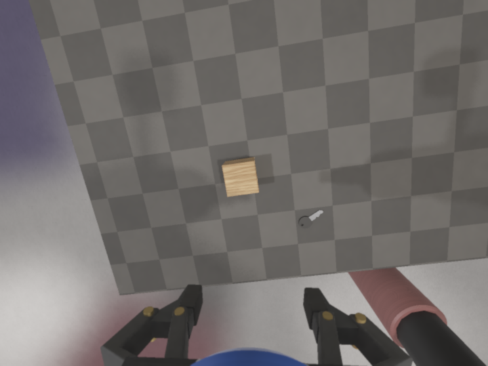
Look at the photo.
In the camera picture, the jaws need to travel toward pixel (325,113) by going up.
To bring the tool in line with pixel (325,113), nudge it right.
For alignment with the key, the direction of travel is right.
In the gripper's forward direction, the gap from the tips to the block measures 180mm.
